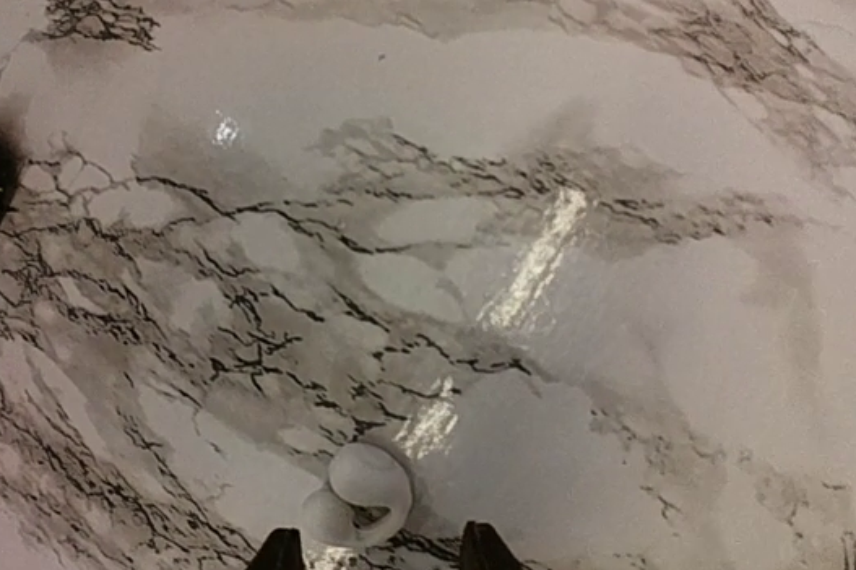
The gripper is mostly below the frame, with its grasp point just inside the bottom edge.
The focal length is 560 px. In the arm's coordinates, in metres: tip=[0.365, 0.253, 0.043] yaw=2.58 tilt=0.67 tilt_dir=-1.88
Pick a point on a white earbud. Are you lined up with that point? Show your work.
White earbud: pixel (367, 479)
Spot straight below the gripper: (409, 510)
Gap right in the image ≈ -0.010 m
Gap up in the image ≈ 0.008 m
Image right, in the arm's axes = (cos(yaw), sin(yaw)) = (cos(2.58), sin(2.58)) = (-0.846, 0.533)
Image up, in the arm's axes = (-sin(yaw), cos(yaw)) = (-0.533, -0.846)
Move = gap right × image right + gap up × image up = -0.010 × (-0.846, 0.533) + 0.008 × (-0.533, -0.846) = (0.004, -0.012) m
Goal = tip + move = (0.365, 0.253) + (0.004, -0.012) = (0.369, 0.241) m
Length of the move = √(0.004² + (-0.012)²) = 0.013 m
Lined up (within 0.02 m)? 0.013 < 0.02, so yes
